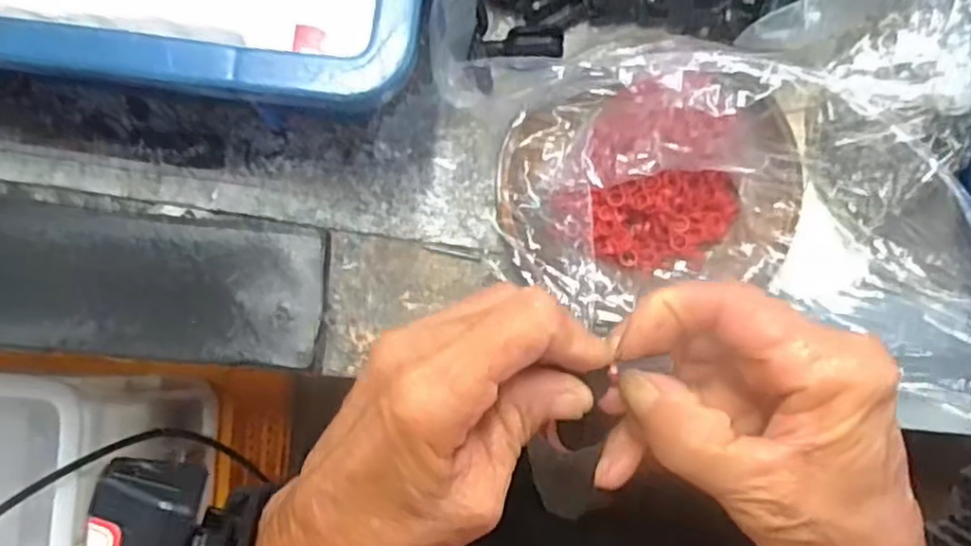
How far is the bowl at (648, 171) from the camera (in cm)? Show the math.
Endpoints: (495, 188), (804, 188)
Physical span: about 11.9 cm
Apparent span = 804 - 495 = 309 px
Focal length: about 720 px
Depth = focal length * physical span / apparent span = 720 * 11.9 / 309 = 27.7 cm
